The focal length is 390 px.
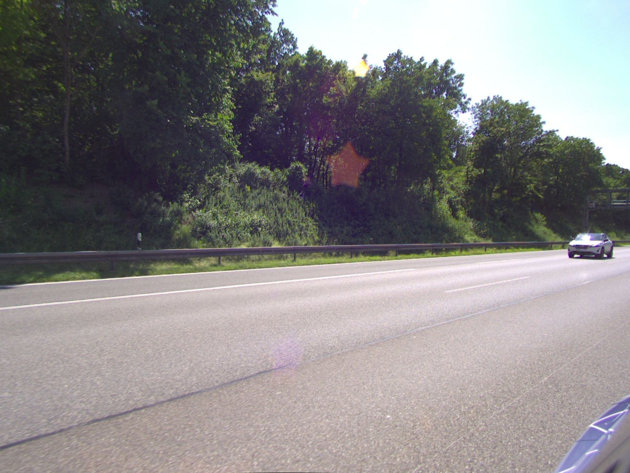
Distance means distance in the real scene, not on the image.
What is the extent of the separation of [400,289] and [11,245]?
515 inches

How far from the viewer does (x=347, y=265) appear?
17.1 meters

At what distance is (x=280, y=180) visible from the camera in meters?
26.8

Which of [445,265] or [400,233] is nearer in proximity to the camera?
[445,265]

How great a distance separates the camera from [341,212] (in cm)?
2807

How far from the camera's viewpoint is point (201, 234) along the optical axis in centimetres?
1933

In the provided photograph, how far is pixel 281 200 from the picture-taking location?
24794 millimetres

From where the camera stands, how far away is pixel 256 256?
1930cm

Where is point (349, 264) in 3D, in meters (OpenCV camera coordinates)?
(1.52, 1.22, 17.64)

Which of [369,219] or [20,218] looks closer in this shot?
[20,218]

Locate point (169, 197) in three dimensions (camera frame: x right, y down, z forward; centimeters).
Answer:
(-795, -205, 2084)

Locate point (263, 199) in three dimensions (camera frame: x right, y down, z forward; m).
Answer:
(-3.22, -2.22, 24.09)

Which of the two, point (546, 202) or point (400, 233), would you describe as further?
point (546, 202)

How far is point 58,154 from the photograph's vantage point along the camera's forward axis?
56.4 feet

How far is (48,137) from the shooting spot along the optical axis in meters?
17.0

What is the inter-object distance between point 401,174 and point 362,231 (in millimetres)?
10852

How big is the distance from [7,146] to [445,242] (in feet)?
81.8

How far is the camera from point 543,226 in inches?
2185

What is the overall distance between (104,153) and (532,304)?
21.0 m

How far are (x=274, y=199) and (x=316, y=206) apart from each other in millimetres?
3151

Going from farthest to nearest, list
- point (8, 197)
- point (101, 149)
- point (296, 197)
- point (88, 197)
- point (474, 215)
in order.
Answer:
1. point (474, 215)
2. point (296, 197)
3. point (101, 149)
4. point (88, 197)
5. point (8, 197)

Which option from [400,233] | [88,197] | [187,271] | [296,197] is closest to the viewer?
[187,271]

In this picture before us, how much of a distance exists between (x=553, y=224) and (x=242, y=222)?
5718 centimetres
